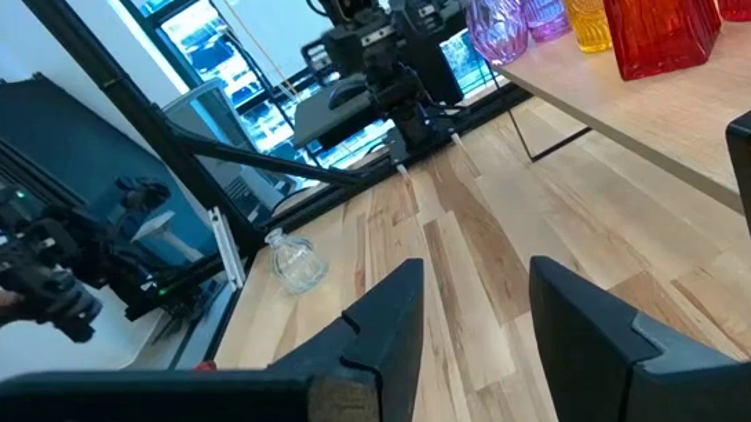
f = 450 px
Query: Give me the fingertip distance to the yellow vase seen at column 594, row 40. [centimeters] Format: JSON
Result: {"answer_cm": 31.6}
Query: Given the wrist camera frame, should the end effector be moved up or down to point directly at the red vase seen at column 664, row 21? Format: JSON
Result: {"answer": "up"}
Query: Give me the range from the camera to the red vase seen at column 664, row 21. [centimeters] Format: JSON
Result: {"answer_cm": 26.3}
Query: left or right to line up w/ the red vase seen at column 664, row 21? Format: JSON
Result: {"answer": "right"}
